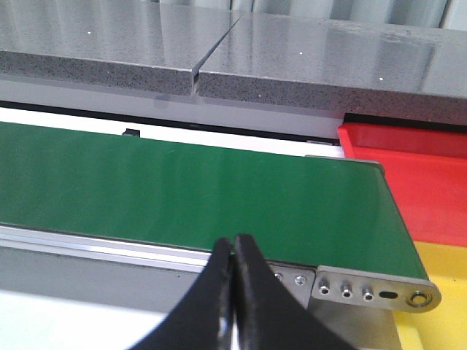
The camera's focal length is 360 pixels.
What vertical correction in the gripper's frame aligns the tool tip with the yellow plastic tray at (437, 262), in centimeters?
Down 13 cm
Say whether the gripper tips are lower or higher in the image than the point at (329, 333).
Higher
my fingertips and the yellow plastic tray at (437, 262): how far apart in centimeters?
About 28 cm
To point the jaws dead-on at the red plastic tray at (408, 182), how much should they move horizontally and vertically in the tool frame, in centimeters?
Right 22 cm, then down 11 cm
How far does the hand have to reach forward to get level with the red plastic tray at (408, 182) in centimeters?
About 33 cm
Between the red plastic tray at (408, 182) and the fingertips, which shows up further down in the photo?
The fingertips
